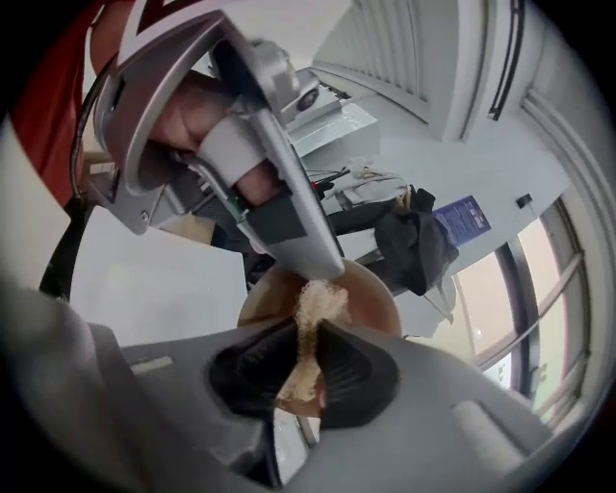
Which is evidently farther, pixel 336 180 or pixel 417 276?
pixel 336 180

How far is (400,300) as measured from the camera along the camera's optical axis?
0.606 metres

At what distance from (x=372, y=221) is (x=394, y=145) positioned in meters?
1.072

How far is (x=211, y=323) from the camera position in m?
0.277

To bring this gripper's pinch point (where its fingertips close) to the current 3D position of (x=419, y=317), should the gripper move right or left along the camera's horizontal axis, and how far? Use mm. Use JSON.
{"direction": "right", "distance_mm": 524}

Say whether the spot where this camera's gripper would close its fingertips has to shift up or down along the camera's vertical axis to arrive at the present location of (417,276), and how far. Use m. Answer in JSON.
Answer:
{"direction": "down", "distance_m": 0.063}

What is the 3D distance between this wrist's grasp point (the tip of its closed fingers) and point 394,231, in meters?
0.519

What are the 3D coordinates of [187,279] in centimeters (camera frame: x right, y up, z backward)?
(-28.2, -7.9, -27.0)

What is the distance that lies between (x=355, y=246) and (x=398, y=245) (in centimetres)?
17.0

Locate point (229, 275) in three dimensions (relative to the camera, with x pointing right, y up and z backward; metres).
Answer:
(-0.226, -0.085, -0.374)

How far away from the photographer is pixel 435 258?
0.473m

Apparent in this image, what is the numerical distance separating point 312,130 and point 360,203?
0.849 m

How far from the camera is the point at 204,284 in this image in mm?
303

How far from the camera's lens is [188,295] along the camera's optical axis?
0.850ft

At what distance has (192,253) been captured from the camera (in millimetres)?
305

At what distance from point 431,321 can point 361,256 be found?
1.582 feet

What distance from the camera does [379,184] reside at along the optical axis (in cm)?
71.4

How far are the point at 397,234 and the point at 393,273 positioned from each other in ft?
0.543

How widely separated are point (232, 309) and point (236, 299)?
30mm

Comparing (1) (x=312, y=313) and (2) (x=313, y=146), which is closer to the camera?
(1) (x=312, y=313)

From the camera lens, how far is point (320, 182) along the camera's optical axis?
0.970m

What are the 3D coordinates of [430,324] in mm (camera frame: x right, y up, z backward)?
(574, -372, -517)

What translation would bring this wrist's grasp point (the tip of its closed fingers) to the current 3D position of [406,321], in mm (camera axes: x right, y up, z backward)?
(467, -306, -460)

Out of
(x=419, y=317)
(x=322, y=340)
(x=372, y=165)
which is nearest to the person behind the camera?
(x=322, y=340)

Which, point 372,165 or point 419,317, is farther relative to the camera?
point 372,165

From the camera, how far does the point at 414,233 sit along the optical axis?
46.1 cm

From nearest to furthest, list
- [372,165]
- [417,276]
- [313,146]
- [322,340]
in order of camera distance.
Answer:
[322,340], [417,276], [372,165], [313,146]
